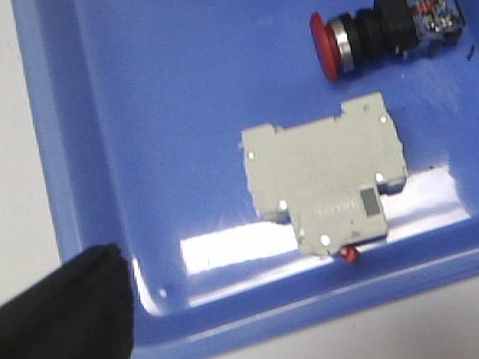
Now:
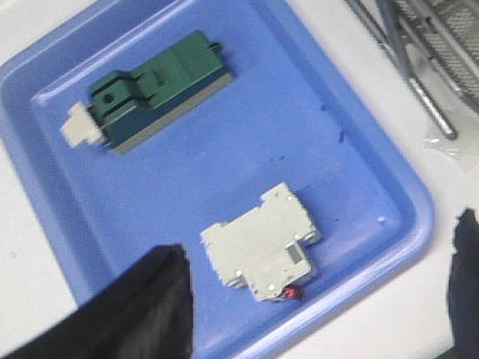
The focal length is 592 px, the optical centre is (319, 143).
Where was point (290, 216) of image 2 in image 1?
[378, 146]
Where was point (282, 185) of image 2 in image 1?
[377, 97]
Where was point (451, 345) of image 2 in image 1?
out of view
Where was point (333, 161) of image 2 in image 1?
[451, 84]
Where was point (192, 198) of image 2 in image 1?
[239, 77]
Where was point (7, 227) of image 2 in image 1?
out of view
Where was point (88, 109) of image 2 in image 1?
out of view
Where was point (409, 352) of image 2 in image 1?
out of view
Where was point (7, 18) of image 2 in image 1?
out of view
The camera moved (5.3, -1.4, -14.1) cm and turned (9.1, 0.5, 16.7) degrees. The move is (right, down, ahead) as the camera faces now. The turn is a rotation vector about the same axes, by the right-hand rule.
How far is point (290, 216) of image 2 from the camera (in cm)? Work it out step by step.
In image 1: (378, 146)
Lens distortion: small
Without the rotation = (378, 146) rotated by (-9.1, -0.5, -16.7) degrees = (386, 223)
Parallax in x = 386 - 290 = 96 px
Pixels from centre = 386 - 319 = 67 px
Depth = (focal length * move right - pixels from centre * move ahead) / parallax = (592 * 5.3 - 67 * (-14.1)) / 96 = (3137.6 - (-944.7)) / 96 = 4082.3 / 96 = 42.5 cm
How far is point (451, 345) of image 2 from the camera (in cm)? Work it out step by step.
In image 1: out of view, so can't triangulate
Depth by eye ≈ 40.9 cm
